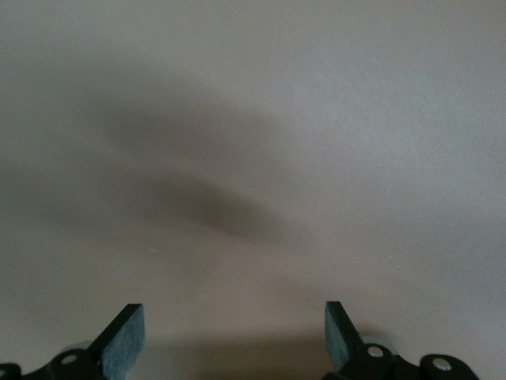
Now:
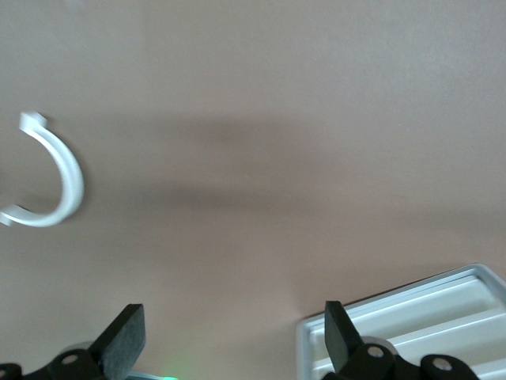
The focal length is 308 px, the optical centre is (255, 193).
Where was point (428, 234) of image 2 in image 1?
out of view
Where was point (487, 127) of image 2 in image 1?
[485, 301]
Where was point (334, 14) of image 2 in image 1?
[362, 76]
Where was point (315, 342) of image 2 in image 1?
out of view
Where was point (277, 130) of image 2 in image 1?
[219, 203]
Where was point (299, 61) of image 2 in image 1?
[288, 119]
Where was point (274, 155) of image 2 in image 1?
[200, 237]
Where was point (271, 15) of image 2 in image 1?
[273, 34]
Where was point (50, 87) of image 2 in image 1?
out of view
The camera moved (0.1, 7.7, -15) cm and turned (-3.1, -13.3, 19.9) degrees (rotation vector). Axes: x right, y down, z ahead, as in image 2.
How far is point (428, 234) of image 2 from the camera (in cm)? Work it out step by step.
In image 1: out of view, so can't triangulate
Depth by eye ≈ 42.7 cm
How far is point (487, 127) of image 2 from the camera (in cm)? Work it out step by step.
In image 1: (485, 301)
Lens distortion: small
With the camera's turn undone = (485, 301) rotated by (3.1, 13.3, -19.9) degrees = (647, 189)
Parallax in x = 647 - 487 = 160 px
Pixels from centre = 647 - 255 = 392 px
Depth = (focal length × move right - pixels from centre × move ahead) / parallax = (308 × 0.1 - 392 × (-15)) / 160 = (30.8 - (-5880)) / 160 = 5910.8 / 160 = 36.9 cm
